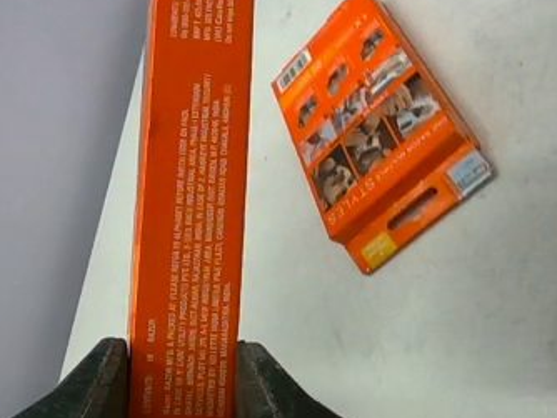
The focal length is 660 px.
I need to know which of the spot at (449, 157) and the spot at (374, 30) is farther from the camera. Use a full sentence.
Ranking the spot at (449, 157) and the spot at (374, 30) by depth, the farther comes out as the spot at (374, 30).

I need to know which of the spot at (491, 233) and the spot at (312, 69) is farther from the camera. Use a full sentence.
Ranking the spot at (491, 233) and the spot at (312, 69) by depth, the farther comes out as the spot at (312, 69).

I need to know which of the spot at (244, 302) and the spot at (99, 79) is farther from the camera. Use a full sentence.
Ranking the spot at (244, 302) and the spot at (99, 79) by depth, the farther comes out as the spot at (99, 79).

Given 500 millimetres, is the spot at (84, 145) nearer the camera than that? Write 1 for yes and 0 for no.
0

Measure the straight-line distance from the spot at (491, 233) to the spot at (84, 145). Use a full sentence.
distance from the spot at (491, 233) to the spot at (84, 145) is roughly 577 millimetres

